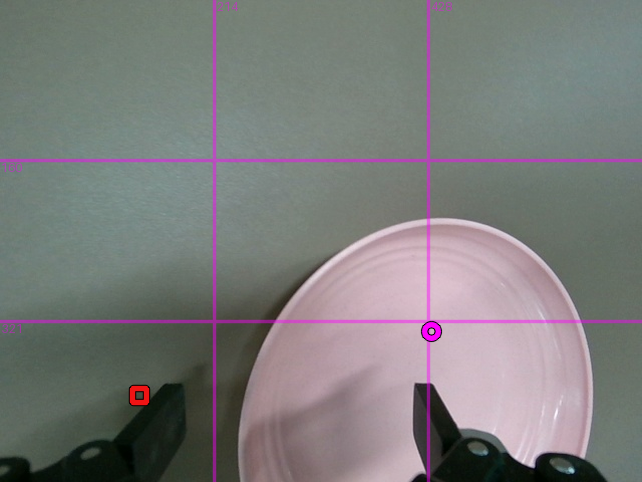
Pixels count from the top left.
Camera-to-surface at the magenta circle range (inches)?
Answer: 8.5 inches
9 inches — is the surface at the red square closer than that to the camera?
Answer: Yes
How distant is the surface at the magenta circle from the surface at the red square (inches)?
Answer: 5.9 inches
